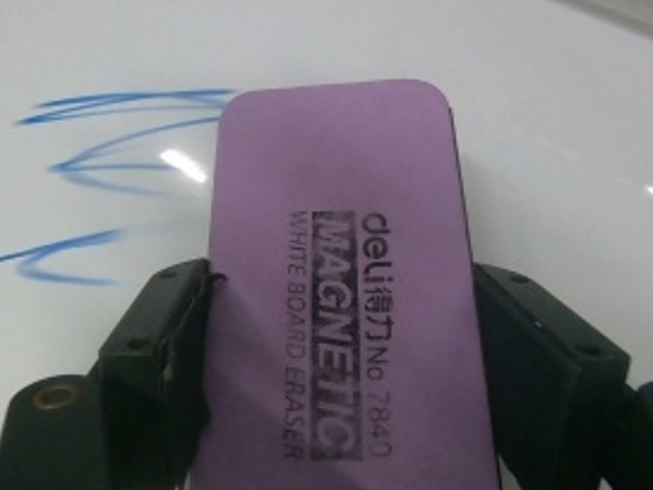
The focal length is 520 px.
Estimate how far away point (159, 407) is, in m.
0.069
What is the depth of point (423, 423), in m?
0.078
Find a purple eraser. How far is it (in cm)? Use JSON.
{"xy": [344, 474], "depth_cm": 7.7}
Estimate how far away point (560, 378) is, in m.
0.067
